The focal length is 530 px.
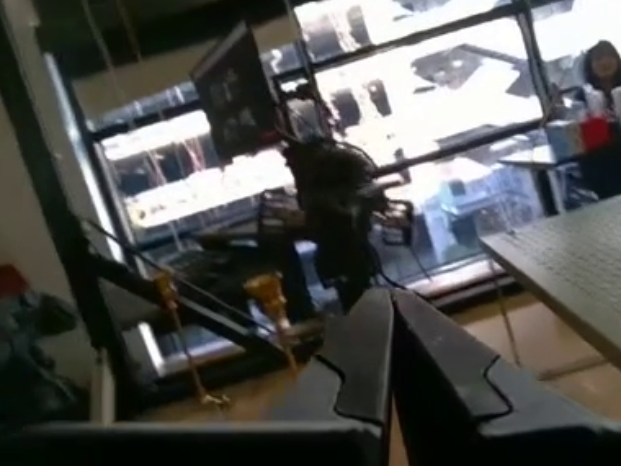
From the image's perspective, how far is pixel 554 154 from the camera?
2358 mm

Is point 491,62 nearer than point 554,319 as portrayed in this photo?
No

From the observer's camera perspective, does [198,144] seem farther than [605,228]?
Yes

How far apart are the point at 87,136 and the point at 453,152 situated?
7.957ft

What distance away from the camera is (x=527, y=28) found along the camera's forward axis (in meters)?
3.310

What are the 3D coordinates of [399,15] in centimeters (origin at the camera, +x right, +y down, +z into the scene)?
(58.3, -141.7, 337.3)

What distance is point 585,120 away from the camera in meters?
2.200

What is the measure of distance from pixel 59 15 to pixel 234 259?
292.0 centimetres

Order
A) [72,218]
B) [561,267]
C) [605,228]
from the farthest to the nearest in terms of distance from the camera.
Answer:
[72,218] > [605,228] > [561,267]

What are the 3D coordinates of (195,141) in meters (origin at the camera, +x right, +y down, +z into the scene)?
(-0.744, -0.599, 3.496)

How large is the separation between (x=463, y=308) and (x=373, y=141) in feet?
9.248

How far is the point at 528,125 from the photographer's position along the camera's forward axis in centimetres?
340.2

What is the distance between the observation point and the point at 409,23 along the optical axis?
133.01 inches

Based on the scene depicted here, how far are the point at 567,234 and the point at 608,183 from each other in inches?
97.07

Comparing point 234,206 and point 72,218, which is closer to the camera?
point 72,218

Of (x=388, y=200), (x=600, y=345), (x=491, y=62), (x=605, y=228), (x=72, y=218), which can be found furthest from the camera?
(x=491, y=62)

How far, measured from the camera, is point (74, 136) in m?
3.565

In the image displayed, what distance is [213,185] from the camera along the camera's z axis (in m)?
3.505

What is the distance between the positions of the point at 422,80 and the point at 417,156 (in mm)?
489

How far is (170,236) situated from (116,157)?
0.624 metres

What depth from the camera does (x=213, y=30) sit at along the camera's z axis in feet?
11.356

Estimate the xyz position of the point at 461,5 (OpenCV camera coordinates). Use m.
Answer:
(0.986, -1.481, 3.339)

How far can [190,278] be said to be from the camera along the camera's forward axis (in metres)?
1.224
